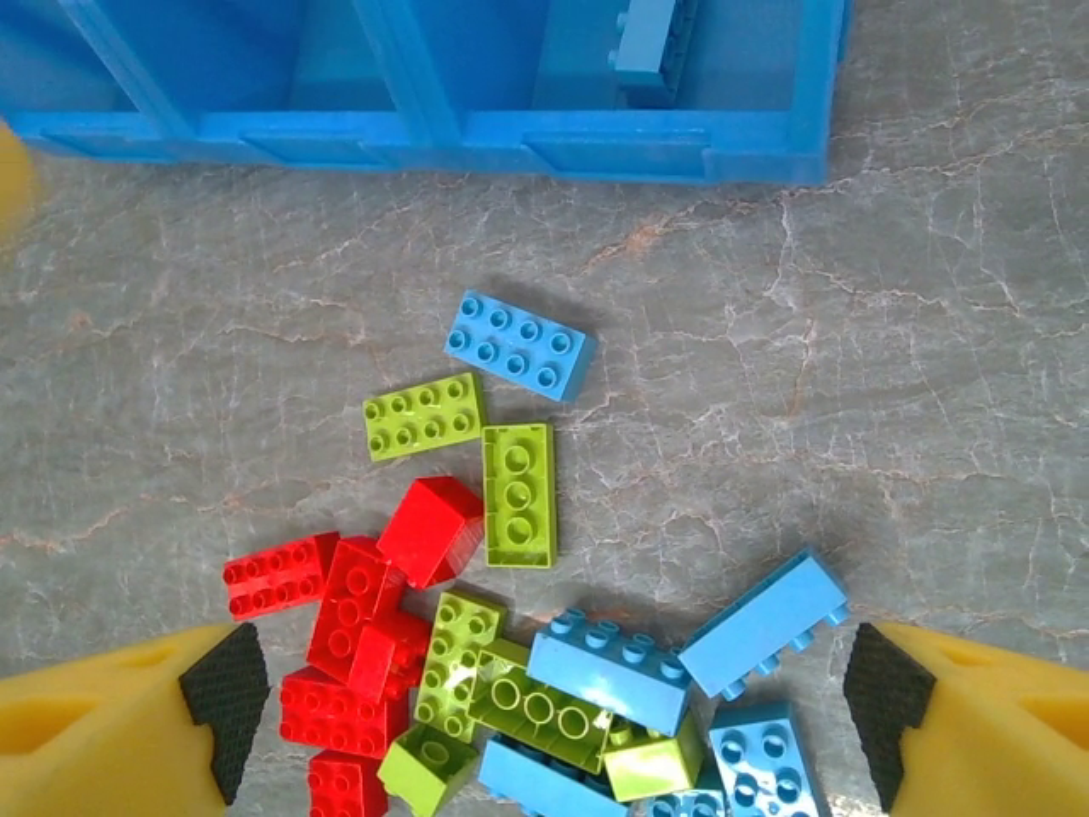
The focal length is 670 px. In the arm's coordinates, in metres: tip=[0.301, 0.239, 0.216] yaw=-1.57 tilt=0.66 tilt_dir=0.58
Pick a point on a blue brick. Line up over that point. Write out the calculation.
Blue brick: at (501, 339)
Spot straight below the gripper: (739, 527)
Error right in the picture: about -0.100 m
Error up in the picture: about 0.082 m
Picture right, in the arm's axes = (cos(yaw), sin(yaw)) = (cos(-1.57), sin(-1.57)) = (0.001, -1.000)
Picture up, in the arm's axes = (-sin(yaw), cos(yaw)) = (1.000, 0.001)
Move = error right * picture right + error up * picture up = -0.100 * (0.001, -1.000) + 0.082 * (1.000, 0.001) = (0.082, 0.100) m
New position = tip + move = (0.301, 0.239) + (0.082, 0.100) = (0.383, 0.339) m
Length of the move = sqrt(0.082^2 + 0.100^2) = 0.129 m
Lined up already (within 0.02 m)? 0.129 >= 0.02, so no
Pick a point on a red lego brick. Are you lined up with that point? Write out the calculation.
Red lego brick: at (433, 535)
Spot straight below the gripper: (739, 527)
Error right in the picture: about -0.127 m
Error up in the picture: about -0.005 m
Picture right, in the arm's axes = (cos(yaw), sin(yaw)) = (cos(-1.57), sin(-1.57)) = (0.001, -1.000)
Picture up, in the arm's axes = (-sin(yaw), cos(yaw)) = (1.000, 0.001)
Move = error right * picture right + error up * picture up = -0.127 * (0.001, -1.000) + (-0.005) * (1.000, 0.001) = (-0.005, 0.127) m
New position = tip + move = (0.301, 0.239) + (-0.005, 0.127) = (0.296, 0.366) m
Length of the move = sqrt((-0.005)^2 + 0.127^2) = 0.127 m
Lined up (within 0.02 m)? 0.127 >= 0.02, so no
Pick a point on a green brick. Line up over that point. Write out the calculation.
Green brick: at (519, 467)
Spot straight below the gripper: (739, 527)
Error right in the picture: about -0.097 m
Error up in the picture: about 0.025 m
Picture right, in the arm's axes = (cos(yaw), sin(yaw)) = (cos(-1.57), sin(-1.57)) = (0.001, -1.000)
Picture up, in the arm's axes = (-sin(yaw), cos(yaw)) = (1.000, 0.001)
Move = error right * picture right + error up * picture up = -0.097 * (0.001, -1.000) + 0.025 * (1.000, 0.001) = (0.025, 0.097) m
New position = tip + move = (0.301, 0.239) + (0.025, 0.097) = (0.326, 0.336) m
Length of the move = sqrt(0.025^2 + 0.097^2) = 0.100 m
Lined up already (within 0.02 m)? 0.100 >= 0.02, so no
